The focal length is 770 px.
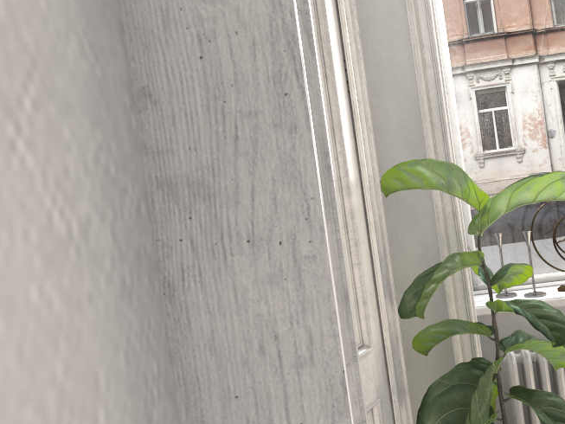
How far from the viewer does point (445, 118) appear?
3.12m

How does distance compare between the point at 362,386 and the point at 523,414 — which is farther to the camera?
the point at 523,414

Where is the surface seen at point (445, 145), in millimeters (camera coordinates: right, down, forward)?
(669, -272, 3133)

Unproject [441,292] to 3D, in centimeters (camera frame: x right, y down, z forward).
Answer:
(66, 33, 319)

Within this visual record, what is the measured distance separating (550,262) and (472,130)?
725 millimetres

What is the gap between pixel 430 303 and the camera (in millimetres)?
3198

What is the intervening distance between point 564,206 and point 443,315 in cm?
89

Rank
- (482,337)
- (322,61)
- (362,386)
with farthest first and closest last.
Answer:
(482,337) → (322,61) → (362,386)

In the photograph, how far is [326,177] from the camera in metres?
1.31

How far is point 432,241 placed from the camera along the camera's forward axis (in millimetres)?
3178

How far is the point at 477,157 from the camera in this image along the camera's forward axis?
3.62m

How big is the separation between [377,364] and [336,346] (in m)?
2.30

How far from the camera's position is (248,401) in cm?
23

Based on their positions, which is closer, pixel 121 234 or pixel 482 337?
pixel 121 234

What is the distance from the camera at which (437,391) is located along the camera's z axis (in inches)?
102

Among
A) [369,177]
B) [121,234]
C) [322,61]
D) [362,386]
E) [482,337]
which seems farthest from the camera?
[482,337]

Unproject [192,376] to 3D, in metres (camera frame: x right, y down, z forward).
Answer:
(-0.03, 0.05, 0.23)

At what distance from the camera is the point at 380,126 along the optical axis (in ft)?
10.4

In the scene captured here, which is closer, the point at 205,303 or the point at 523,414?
the point at 205,303

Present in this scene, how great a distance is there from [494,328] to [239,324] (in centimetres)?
261

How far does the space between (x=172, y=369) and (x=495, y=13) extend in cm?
362

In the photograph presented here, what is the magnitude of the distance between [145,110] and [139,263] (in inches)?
1.8

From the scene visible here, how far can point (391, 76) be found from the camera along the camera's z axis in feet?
10.3
